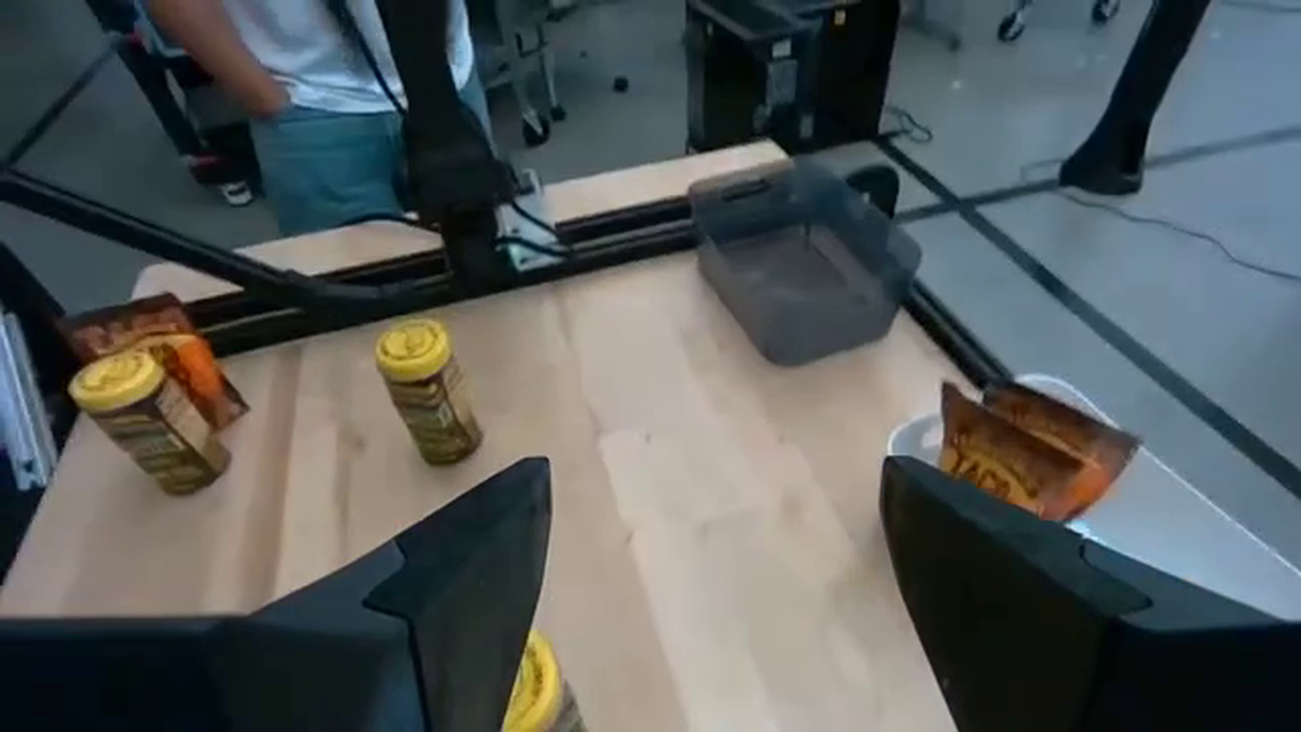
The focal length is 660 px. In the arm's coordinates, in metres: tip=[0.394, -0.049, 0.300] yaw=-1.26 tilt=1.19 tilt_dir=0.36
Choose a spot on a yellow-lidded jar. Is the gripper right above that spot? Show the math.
Yellow-lidded jar: at (417, 364)
Where the gripper would land: below the picture
Offset right in the picture ≈ -0.185 m
Offset up in the picture ≈ 0.247 m
Picture right, in the arm's axes = (cos(yaw), sin(yaw)) = (cos(-1.26), sin(-1.26)) = (0.306, -0.952)
Picture up, in the arm's axes = (-sin(yaw), cos(yaw)) = (0.952, 0.306)
Move = offset right * picture right + offset up * picture up = -0.185 * (0.306, -0.952) + 0.247 * (0.952, 0.306) = (0.179, 0.252) m
New position = tip + move = (0.394, -0.049) + (0.179, 0.252) = (0.573, 0.203) m
Length of the move = sqrt(0.179^2 + 0.252^2) = 0.309 m
Lined up (within 0.02 m)? 0.309 >= 0.02, so no
